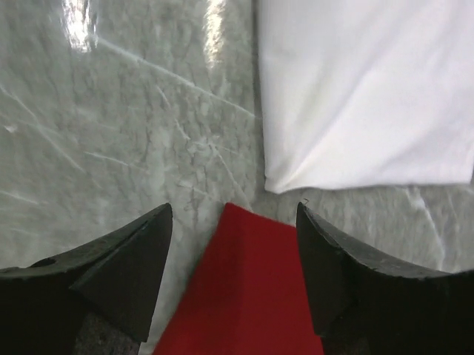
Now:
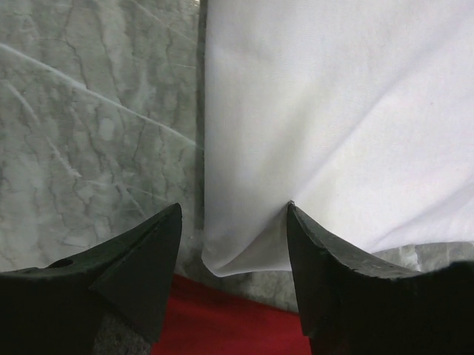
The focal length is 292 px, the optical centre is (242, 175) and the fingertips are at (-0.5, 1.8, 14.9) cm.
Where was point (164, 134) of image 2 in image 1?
[235, 110]
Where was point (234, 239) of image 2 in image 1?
[286, 167]
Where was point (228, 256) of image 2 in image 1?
[284, 178]
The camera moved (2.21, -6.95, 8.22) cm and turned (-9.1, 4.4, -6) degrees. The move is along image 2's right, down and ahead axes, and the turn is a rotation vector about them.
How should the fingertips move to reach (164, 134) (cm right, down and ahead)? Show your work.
Same point in image 1: (235, 110)
Lens distortion: small
With the camera's turn undone = (235, 110) rotated by (9.1, -4.4, 6) degrees = (221, 57)
Shift in y = 57 - 134 = -77 px
Pixels from centre = 57 - 175 = -118 px
Depth = (focal length × move down - pixels from centre × move ahead) / shift = (292 × (-6.95) - (-118) × 8.22) / (-77) = (-2029.4 - (-969.96)) / (-77) = -1059.44 / (-77) = 13.8 cm
Right of the camera = (x - centre x) × depth / focal length = (164 - 242) × 13.8 / 292 = -3.7 cm
Down from the camera = (y - centre y) × depth / focal length = (134 - 175) × 13.8 / 292 = -1.9 cm
Offset = (right, down, depth) - fingertips = (-3.7, -1.9, 13.8) - (-0.5, 1.8, 14.9) = (-3.2, -3.7, -1.1) cm
Would closing now pinch that exact spot? no
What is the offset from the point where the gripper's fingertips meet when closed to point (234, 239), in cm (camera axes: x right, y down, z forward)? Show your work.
Same point in image 1: (286, 167)
Lens distortion: small
With the camera's turn undone = (286, 167) rotated by (9.1, -4.4, 6) degrees = (267, 124)
Shift in y = 124 - 239 = -115 px
Pixels from centre = 124 - 175 = -51 px
Depth = (focal length × move down - pixels from centre × move ahead) / shift = (292 × (-6.95) - (-51) × 8.22) / (-115) = (-2029.4 - (-419.22)) / (-115) = -1610.18 / (-115) = 14.0 cm
Right of the camera = (x - centre x) × depth / focal length = (234 - 242) × 14.0 / 292 = -0.4 cm
Down from the camera = (y - centre y) × depth / focal length = (239 - 175) × 14.0 / 292 = 3.1 cm
Offset = (right, down, depth) - fingertips = (-0.4, 3.1, 14.0) - (-0.5, 1.8, 14.9) = (0.1, 1.3, -0.9) cm
Would closing now pinch that exact spot? yes
